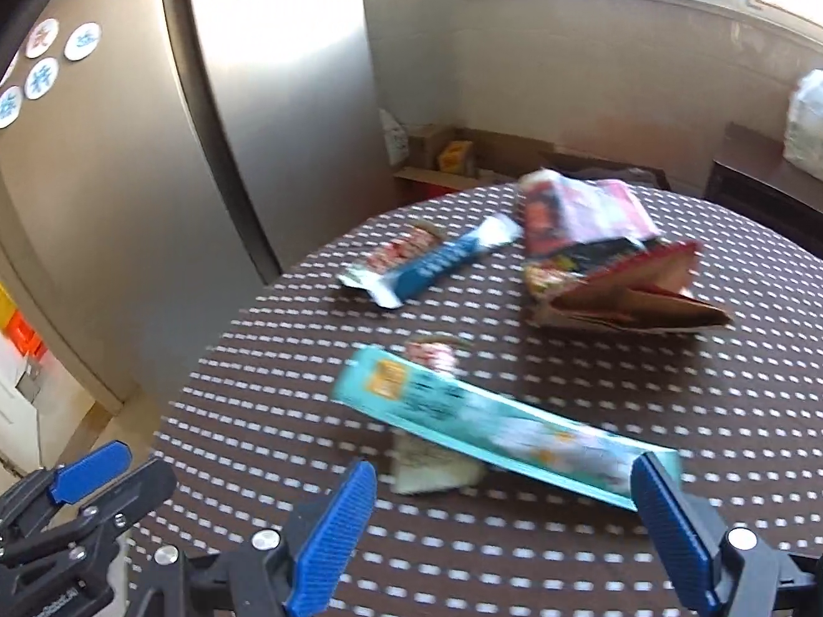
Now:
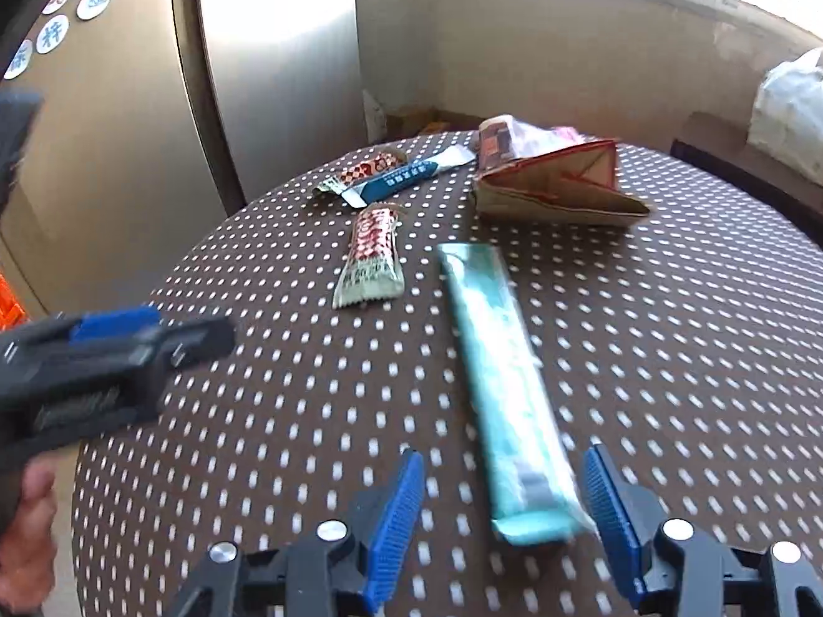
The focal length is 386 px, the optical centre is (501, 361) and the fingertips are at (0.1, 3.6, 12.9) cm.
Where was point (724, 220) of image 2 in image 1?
[792, 296]
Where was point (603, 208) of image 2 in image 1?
[680, 325]
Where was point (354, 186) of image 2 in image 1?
[386, 275]
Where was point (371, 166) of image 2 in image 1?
[403, 246]
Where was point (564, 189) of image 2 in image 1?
[637, 304]
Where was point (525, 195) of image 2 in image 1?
[596, 319]
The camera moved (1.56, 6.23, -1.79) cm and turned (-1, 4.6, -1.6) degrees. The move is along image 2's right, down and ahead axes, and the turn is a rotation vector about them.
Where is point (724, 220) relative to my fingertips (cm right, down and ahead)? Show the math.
Same point in image 1: (792, 296)
Lens distortion: too large to triangulate
Estimated depth ≈ 24.3 cm
Right of the camera ≈ 17.0 cm
Down from the camera ≈ -10.7 cm
Offset = (right, down, depth) - fingertips = (17.0, -10.7, 24.3) - (0.1, 3.6, 12.9) = (16.9, -14.3, 11.4) cm
Would closing now pinch that exact spot? no
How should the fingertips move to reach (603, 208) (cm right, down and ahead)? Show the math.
Same point in image 1: (680, 325)
Lens distortion: too large to triangulate
Estimated depth ≈ 19.5 cm
Right of the camera ≈ 5.6 cm
Down from the camera ≈ -8.4 cm
Offset = (right, down, depth) - fingertips = (5.6, -8.4, 19.5) - (0.1, 3.6, 12.9) = (5.5, -12.0, 6.6) cm
Would closing now pinch that exact spot? no
